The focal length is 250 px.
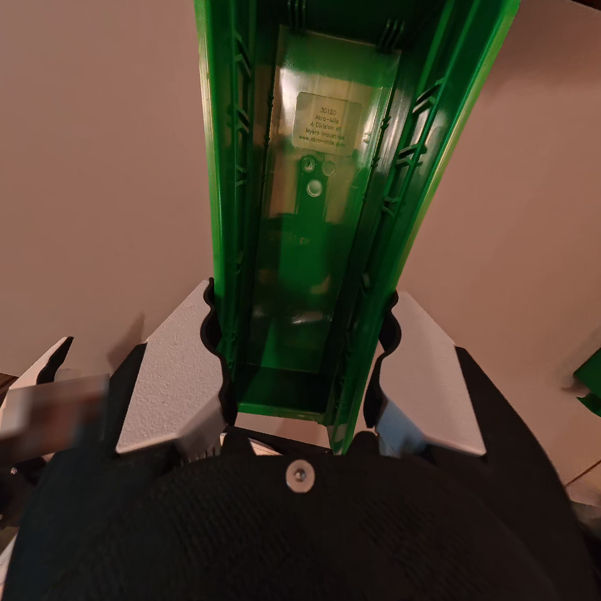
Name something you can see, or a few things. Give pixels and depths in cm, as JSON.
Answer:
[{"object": "top bin", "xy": [325, 195], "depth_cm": 17.8}]

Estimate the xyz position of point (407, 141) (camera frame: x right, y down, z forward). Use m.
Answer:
(0.055, -0.082, 0.130)

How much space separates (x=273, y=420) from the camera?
428mm

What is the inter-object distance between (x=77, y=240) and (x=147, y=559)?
14.95 inches

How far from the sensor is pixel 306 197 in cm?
17.9

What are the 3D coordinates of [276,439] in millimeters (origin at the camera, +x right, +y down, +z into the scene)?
(-44, 254, 462)

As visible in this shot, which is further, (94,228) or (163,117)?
(94,228)

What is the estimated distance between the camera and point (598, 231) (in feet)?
0.860

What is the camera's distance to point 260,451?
0.467 metres

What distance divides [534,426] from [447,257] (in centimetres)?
33.4

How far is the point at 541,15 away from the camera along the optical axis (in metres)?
0.196

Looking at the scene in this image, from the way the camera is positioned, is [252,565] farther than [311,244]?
No

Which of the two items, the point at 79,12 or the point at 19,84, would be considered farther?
the point at 19,84

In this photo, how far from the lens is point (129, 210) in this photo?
28.5cm

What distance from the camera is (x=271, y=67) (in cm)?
14.9

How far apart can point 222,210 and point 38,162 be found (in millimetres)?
304

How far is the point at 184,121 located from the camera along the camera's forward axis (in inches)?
9.59

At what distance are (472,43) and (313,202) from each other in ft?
0.349
